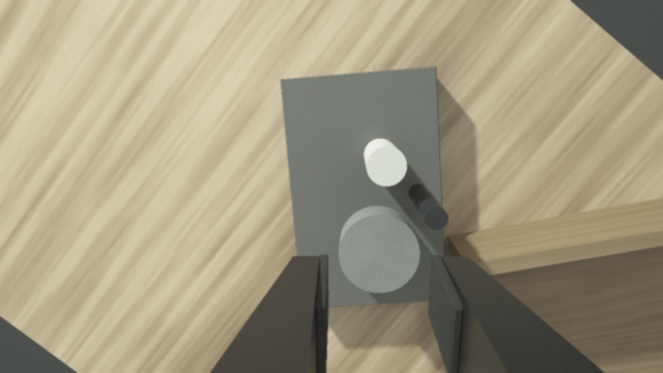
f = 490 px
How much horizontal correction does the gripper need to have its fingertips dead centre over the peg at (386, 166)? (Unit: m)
About 0.023m

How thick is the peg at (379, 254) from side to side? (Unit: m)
About 0.033m

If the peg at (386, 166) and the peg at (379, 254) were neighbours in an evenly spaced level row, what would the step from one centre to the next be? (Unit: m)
About 0.039m

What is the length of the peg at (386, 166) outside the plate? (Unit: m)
About 0.041m

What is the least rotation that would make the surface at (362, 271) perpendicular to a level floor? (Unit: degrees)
About 90°

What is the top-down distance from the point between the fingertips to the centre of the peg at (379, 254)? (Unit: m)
About 0.017m

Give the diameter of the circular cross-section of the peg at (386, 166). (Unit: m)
About 0.014m

